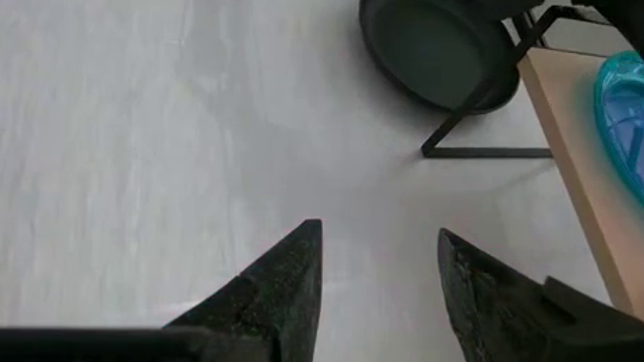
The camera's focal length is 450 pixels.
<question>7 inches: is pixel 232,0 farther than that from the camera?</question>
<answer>Yep</answer>
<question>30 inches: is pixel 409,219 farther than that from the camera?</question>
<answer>Nope</answer>
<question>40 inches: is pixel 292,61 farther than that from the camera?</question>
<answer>Nope</answer>
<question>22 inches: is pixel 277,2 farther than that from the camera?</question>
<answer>Nope</answer>
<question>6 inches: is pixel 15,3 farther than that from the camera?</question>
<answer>Yep</answer>
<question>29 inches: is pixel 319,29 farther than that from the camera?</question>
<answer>Nope</answer>
